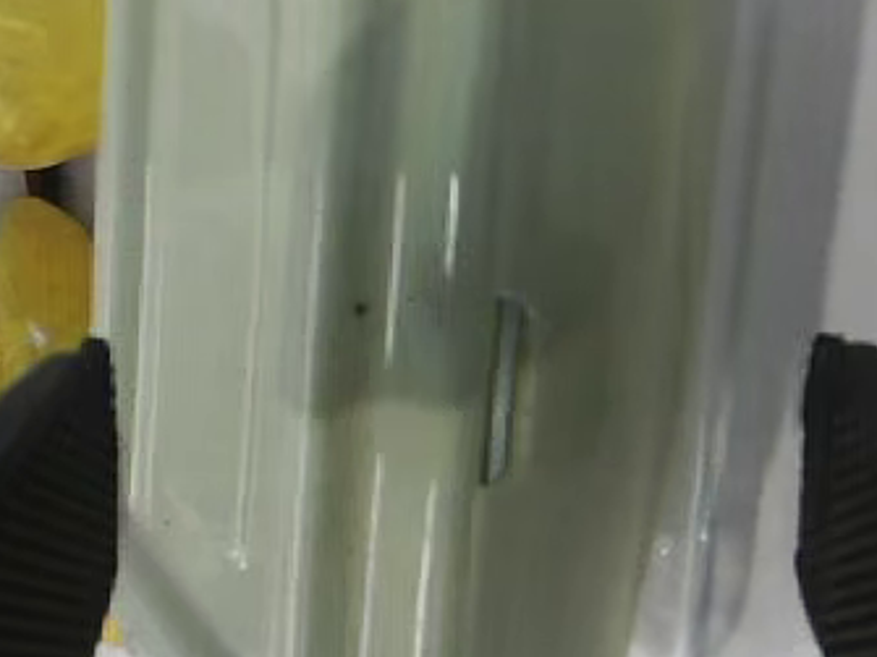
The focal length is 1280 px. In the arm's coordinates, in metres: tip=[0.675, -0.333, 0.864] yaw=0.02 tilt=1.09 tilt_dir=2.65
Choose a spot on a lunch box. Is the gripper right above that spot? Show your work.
Lunch box: at (407, 257)
Spot straight below the gripper: (468, 421)
Gap right in the picture ≈ -0.004 m
Gap up in the picture ≈ 0.015 m
Picture right, in the arm's axes = (cos(yaw), sin(yaw)) = (cos(0.02), sin(0.02)) = (1.000, 0.020)
Picture up, in the arm's axes = (-sin(yaw), cos(yaw)) = (-0.020, 1.000)
Move = gap right × picture right + gap up × picture up = -0.004 × (1.000, 0.020) + 0.015 × (-0.020, 1.000) = (-0.004, 0.015) m
New position = tip + move = (0.675, -0.333) + (-0.004, 0.015) = (0.671, -0.318) m
Distance to move = √((-0.004)² + 0.015²) = 0.016 m
Lined up (within 0.02 m)? 0.016 < 0.02, so yes
